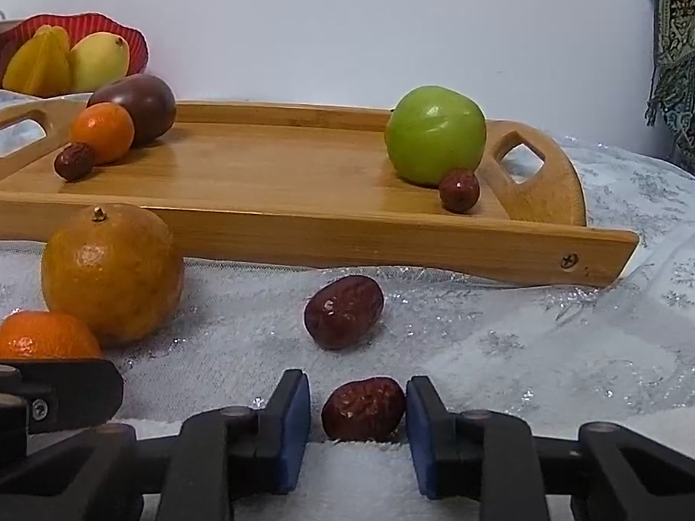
Input: What width must the gripper clear to close on the green apple?
A: 31mm
B: 57mm
Output: B
Input: What depth would a depth sensor at the camera report for the green apple?
A: 308mm
B: 159mm
Output: A
